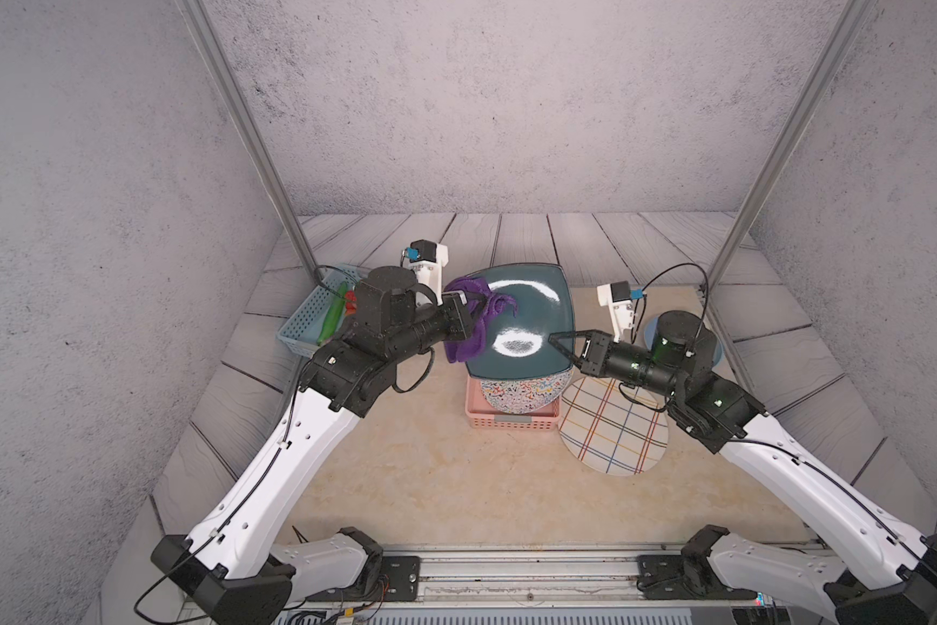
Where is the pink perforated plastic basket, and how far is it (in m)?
(479, 411), 0.970 m
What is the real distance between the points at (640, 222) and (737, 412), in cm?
72.4
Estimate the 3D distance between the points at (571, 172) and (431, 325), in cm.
64.3
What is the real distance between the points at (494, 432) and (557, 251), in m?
0.547
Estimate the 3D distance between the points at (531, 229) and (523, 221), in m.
0.033
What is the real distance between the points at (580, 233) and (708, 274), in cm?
43.2
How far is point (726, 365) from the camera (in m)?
1.059
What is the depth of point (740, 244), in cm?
112.1
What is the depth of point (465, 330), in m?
0.558
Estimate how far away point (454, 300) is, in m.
0.547
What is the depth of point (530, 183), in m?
1.016
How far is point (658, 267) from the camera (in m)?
1.219
